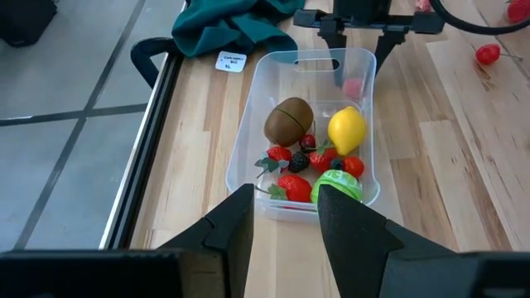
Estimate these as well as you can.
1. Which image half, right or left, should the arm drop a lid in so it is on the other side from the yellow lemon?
left
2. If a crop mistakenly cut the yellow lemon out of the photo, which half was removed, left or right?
right
